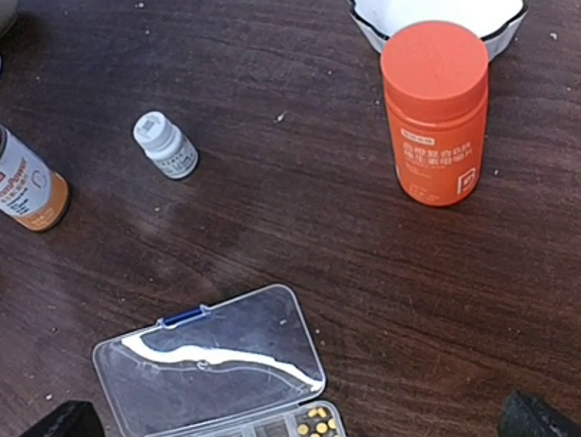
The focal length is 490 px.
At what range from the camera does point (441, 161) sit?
24.3 cm

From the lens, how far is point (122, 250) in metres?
0.341

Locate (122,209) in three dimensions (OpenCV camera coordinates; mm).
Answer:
(-129, -5, 357)

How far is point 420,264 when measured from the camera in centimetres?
28.0

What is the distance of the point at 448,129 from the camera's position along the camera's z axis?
21.8 centimetres

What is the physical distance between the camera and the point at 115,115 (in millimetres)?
406

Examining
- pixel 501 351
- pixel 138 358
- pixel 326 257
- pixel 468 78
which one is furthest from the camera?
pixel 326 257

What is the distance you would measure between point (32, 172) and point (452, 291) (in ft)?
0.994

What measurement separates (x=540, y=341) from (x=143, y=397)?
0.229 m

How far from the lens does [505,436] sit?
8.8 centimetres

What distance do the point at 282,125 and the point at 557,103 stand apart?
20.0cm

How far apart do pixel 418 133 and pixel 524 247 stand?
0.104 metres

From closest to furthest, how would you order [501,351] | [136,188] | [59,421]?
[59,421] < [501,351] < [136,188]

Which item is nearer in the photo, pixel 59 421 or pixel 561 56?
pixel 59 421

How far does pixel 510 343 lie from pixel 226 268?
179 mm

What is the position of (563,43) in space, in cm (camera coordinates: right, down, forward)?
(21.1, -13.0, 31.6)

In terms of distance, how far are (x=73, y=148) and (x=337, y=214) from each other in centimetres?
25.1

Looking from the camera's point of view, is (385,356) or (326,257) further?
(326,257)

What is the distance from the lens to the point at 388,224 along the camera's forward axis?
0.296m

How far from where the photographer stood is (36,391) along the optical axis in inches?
12.17

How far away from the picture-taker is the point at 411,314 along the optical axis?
0.881ft

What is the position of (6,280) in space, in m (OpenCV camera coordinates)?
(-0.239, 0.056, 0.361)

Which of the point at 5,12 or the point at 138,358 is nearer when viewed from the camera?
the point at 138,358
